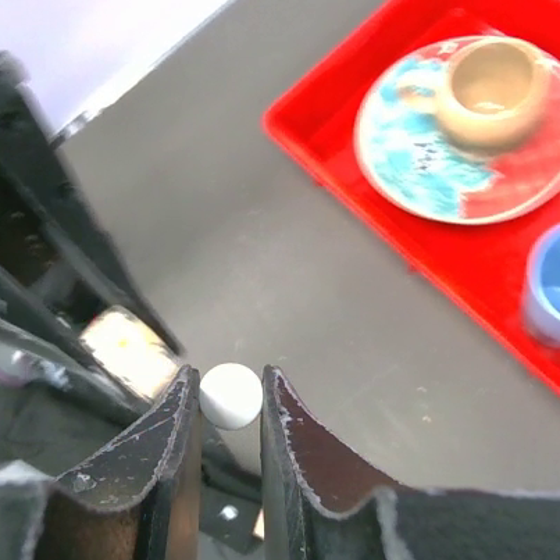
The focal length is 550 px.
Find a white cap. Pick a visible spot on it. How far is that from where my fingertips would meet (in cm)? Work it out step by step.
Where the fingertips would meet: pixel (234, 376), depth ≈ 14.9 cm
White cap: pixel (231, 395), depth ≈ 12.6 cm
Ahead = object depth − fingertip depth = 12.6 − 14.9 = -2.3 cm
Right of the fingertips ≈ 0.0 cm
Down from the fingertips ≈ 0.1 cm
Distance = √(ahead² + right² + down²) = √((-2.3)² + 0.0² + 0.1²) = 2.3 cm
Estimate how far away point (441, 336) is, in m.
0.535
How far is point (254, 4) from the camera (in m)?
0.723
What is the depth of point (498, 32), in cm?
59.9
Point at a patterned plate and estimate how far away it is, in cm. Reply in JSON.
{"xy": [410, 164], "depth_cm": 57.4}
